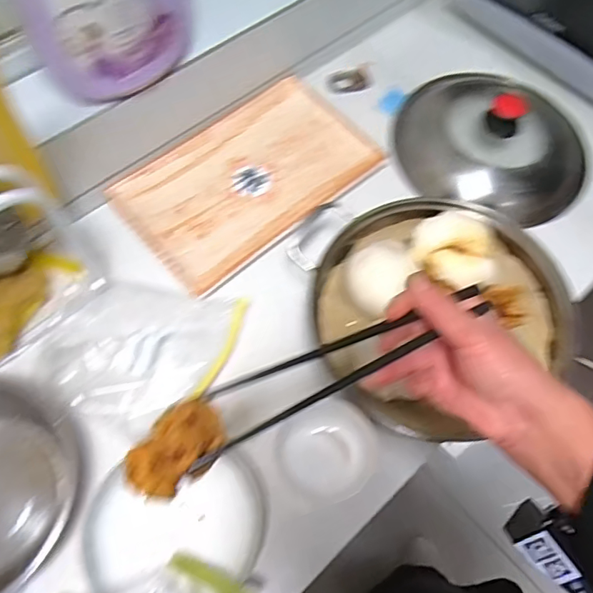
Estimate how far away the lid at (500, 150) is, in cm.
80.3
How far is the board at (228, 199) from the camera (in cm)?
75.2
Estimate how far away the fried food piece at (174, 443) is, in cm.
29.9
